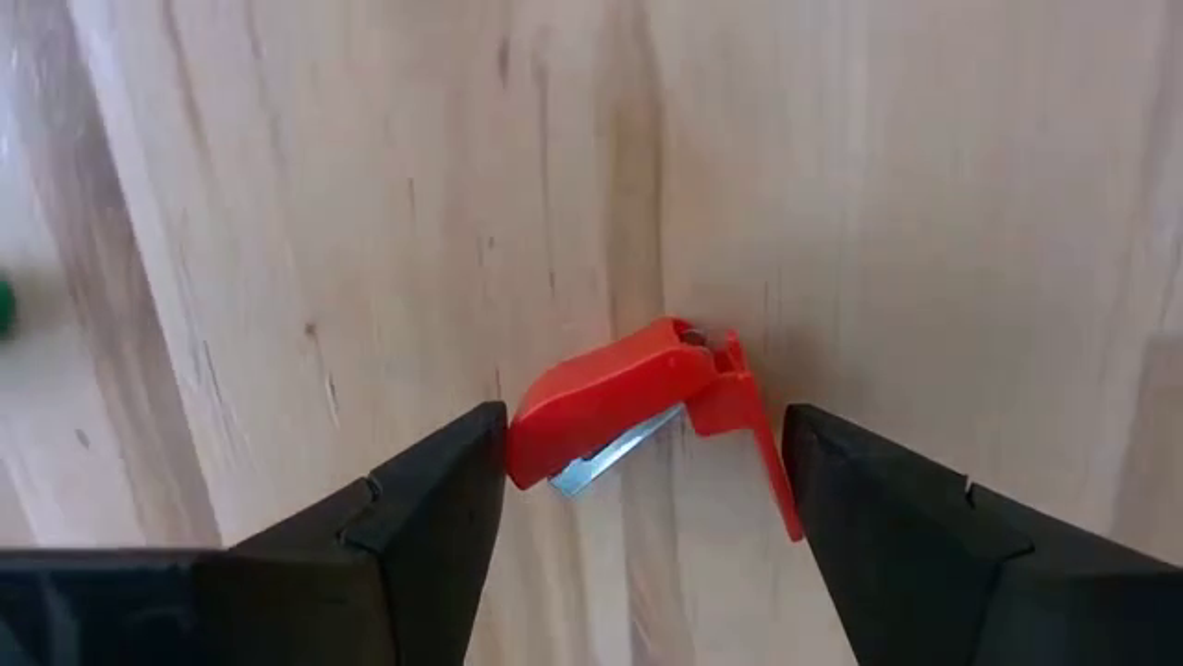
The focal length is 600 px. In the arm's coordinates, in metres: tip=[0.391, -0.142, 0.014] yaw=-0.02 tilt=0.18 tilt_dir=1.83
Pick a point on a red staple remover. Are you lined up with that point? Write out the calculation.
Red staple remover: pixel (636, 402)
Spot straight below the gripper: (649, 433)
Gap right in the picture ~ -0.003 m
Gap up in the picture ~ 0.012 m
Picture right, in the arm's axes = (cos(yaw), sin(yaw)) = (cos(-0.02), sin(-0.02)) = (1.000, -0.020)
Picture up, in the arm's axes = (-sin(yaw), cos(yaw)) = (0.020, 1.000)
Move = gap right * picture right + gap up * picture up = -0.003 * (1.000, -0.020) + 0.012 * (0.020, 1.000) = (-0.003, 0.012) m
New position = tip + move = (0.391, -0.142) + (-0.003, 0.012) = (0.388, -0.130) m
Distance to move = sqrt((-0.003)**2 + 0.012**2) = 0.012 m
Lined up (within 0.02 m)? 0.012 < 0.02, so yes
